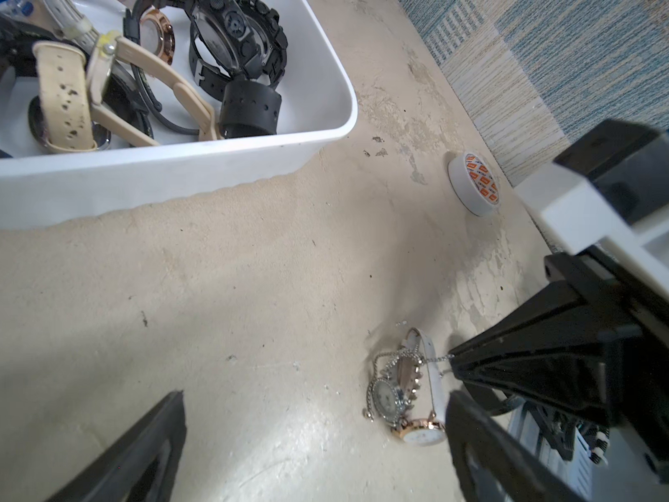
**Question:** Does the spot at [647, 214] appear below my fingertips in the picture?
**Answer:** No.

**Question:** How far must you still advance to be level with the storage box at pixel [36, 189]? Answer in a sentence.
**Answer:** The fingertips would draw even with the storage box at pixel [36, 189] after a forward move of 2.8 cm.

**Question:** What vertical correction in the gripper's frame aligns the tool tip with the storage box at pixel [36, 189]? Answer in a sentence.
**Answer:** The gripper's vertical error to the storage box at pixel [36, 189], expressed in its own frame, is 6.1 cm up.

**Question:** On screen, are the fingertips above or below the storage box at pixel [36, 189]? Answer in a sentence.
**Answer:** In the frame, the fingertips are below the storage box at pixel [36, 189].

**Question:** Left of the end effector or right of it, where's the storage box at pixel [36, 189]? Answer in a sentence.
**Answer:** Relative to the end effector, the storage box at pixel [36, 189] falls on the left.

